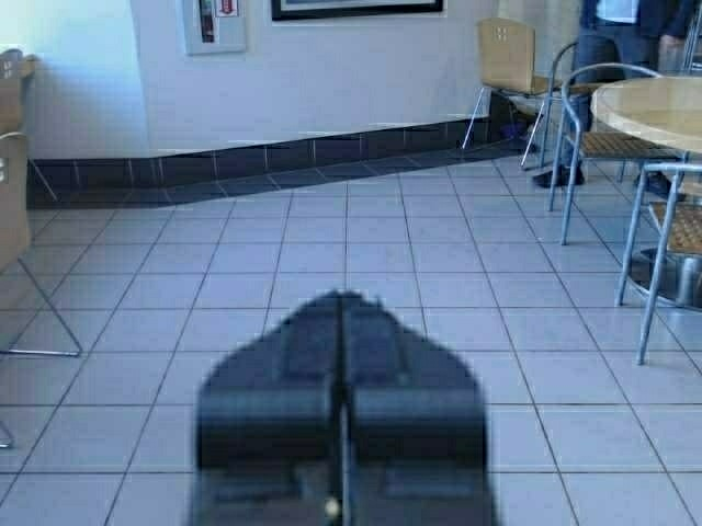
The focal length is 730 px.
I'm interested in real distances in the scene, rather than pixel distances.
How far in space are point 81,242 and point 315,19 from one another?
140.4cm

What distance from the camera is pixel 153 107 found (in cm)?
317.2

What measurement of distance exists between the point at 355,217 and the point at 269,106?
0.720 metres

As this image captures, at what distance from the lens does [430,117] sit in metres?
3.587

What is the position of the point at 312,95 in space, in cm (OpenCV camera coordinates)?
(-18.2, -85.0, 335.3)

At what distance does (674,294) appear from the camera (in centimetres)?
236.4

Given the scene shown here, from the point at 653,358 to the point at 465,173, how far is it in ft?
5.049

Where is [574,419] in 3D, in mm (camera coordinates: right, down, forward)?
(584, 368, 1894)

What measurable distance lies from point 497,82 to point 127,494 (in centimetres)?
255.2

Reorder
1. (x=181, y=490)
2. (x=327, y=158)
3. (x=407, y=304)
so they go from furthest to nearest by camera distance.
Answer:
(x=327, y=158) > (x=407, y=304) > (x=181, y=490)

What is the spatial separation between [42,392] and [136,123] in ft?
4.988

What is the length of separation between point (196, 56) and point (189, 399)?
1734 millimetres

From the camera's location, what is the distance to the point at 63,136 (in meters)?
3.175

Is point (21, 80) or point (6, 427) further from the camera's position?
point (21, 80)

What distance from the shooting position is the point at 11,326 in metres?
2.369

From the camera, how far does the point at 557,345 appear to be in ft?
7.173

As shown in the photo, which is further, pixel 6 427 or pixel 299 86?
pixel 299 86

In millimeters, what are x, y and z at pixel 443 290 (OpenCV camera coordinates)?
(317, 40, 2489)

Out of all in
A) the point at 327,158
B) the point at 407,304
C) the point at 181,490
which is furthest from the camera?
the point at 327,158

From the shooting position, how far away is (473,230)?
2.898 metres

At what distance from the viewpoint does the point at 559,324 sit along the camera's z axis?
228.7 cm

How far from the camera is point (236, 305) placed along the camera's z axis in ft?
8.045

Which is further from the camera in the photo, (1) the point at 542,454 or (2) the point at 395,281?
(2) the point at 395,281
